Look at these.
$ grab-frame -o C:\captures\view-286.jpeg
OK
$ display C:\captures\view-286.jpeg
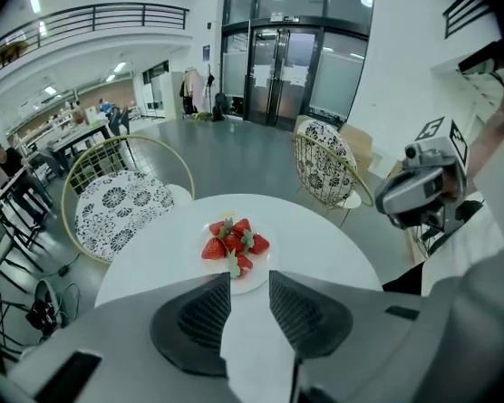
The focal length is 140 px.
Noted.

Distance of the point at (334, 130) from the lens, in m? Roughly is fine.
0.42 m.
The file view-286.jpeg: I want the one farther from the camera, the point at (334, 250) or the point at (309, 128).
The point at (309, 128).
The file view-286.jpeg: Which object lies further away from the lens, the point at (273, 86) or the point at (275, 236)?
The point at (273, 86).
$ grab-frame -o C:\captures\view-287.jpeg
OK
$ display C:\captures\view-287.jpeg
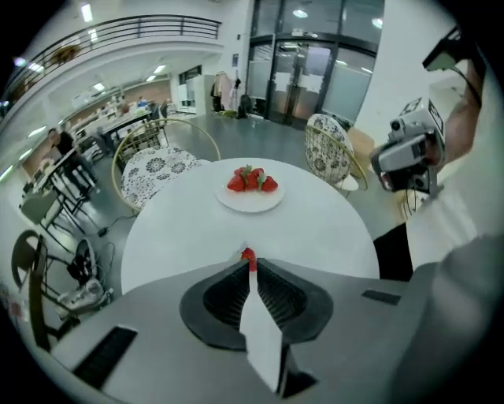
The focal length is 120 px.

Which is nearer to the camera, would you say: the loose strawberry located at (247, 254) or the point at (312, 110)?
The loose strawberry located at (247, 254).
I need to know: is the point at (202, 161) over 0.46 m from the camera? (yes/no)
Yes.
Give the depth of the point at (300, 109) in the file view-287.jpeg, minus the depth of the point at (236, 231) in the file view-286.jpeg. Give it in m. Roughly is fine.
2.46 m.
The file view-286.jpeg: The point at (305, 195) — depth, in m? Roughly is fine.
1.59 m.
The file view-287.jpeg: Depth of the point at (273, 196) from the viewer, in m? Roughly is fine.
0.24 m.
